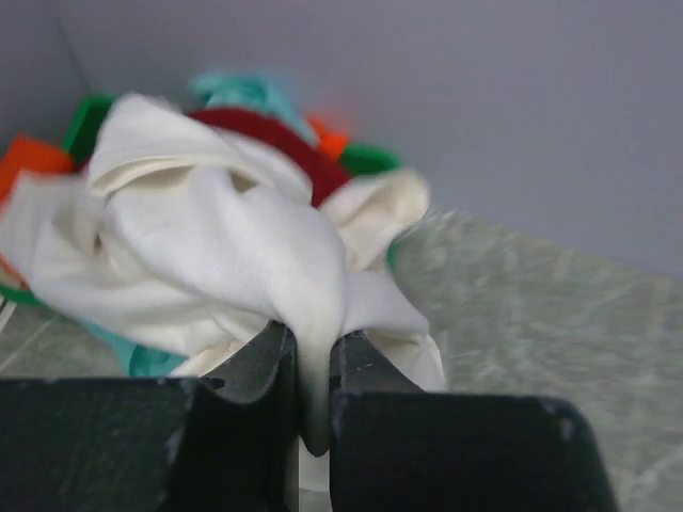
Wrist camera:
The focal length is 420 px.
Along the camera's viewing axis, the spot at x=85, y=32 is four hundred sixty-three millimetres out.
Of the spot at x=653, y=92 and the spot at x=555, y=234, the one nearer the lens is the spot at x=653, y=92.
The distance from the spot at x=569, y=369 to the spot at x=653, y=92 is three hundred twenty-two millimetres.
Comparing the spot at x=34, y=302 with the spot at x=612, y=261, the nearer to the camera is the spot at x=34, y=302.
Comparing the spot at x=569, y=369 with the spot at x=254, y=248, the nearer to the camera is the spot at x=254, y=248.
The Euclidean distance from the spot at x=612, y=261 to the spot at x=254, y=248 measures six hundred sixteen millimetres.
